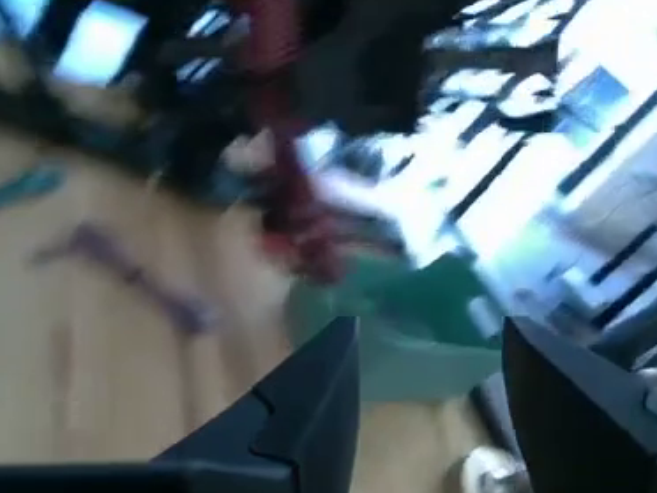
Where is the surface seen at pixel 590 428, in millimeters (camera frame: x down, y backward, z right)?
(23, -68, 33)

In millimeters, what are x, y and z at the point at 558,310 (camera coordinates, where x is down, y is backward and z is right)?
(400, -3459, 1451)

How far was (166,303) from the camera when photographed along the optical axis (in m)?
0.57

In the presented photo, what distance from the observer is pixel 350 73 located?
0.22m

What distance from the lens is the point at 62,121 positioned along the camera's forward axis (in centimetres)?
63.9

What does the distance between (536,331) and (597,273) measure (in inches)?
157.91

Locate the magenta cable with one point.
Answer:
[283, 151]

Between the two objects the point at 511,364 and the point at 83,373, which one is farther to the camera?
the point at 83,373

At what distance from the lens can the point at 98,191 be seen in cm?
63.5

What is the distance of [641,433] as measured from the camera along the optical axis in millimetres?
60

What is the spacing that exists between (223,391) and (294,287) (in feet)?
0.51

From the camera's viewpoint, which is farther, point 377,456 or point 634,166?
point 634,166

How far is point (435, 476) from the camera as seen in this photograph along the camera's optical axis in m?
0.62

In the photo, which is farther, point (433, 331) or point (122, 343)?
point (433, 331)

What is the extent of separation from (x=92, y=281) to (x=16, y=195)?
11.0 centimetres

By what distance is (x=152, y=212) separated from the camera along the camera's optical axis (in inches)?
26.16

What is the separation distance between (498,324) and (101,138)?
53.1cm

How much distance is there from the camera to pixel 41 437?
0.42 meters
